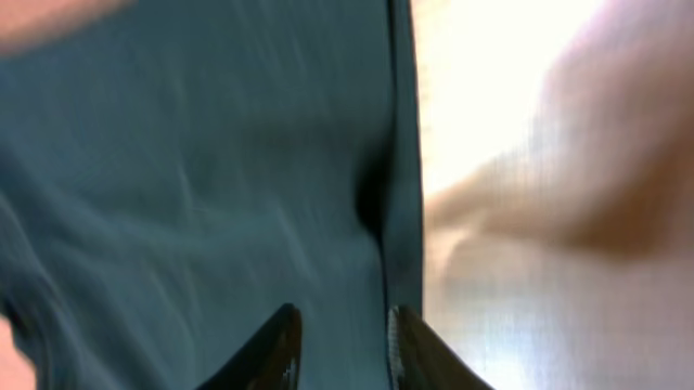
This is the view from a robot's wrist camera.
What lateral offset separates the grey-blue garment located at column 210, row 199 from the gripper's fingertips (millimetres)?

Left 66 millimetres

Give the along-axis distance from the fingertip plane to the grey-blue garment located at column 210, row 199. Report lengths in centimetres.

Roughly 8 centimetres

